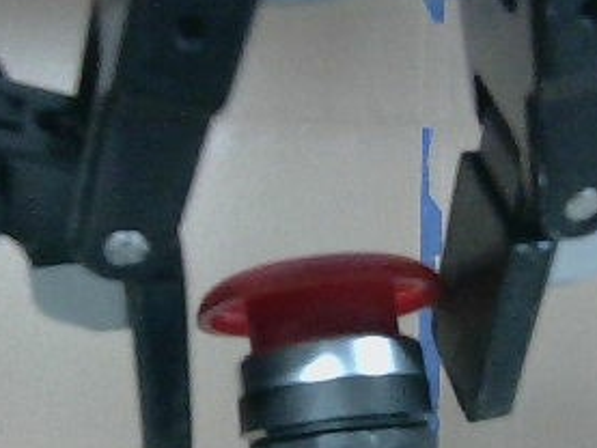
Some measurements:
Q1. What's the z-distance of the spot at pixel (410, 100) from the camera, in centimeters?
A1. 46.9

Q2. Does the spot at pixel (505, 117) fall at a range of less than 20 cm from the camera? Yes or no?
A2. yes

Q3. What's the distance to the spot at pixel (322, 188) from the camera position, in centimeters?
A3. 46.1

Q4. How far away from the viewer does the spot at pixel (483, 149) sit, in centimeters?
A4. 14.5

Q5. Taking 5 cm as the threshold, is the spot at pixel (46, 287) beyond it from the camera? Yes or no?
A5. yes

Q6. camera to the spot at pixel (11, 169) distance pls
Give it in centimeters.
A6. 11.7

